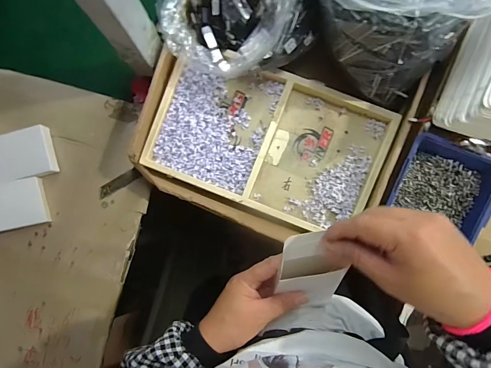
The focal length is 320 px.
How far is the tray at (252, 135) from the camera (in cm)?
46.7
